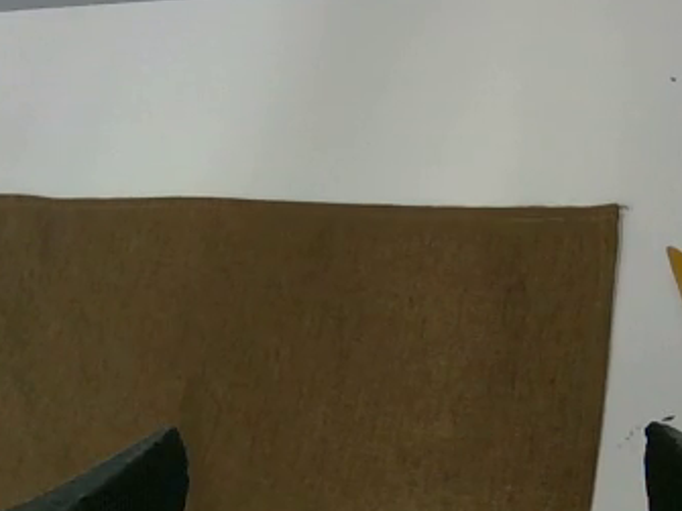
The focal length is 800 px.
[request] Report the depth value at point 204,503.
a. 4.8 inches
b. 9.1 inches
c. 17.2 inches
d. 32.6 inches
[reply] c
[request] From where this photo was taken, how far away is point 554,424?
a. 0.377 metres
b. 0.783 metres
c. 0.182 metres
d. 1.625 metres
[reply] a
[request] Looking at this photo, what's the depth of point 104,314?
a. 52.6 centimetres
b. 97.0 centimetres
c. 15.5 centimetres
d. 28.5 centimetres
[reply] a
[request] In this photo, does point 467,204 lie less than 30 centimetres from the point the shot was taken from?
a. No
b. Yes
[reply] a
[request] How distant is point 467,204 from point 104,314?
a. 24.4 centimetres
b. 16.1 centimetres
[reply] a
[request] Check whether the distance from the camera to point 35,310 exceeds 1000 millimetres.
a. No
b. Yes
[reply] a
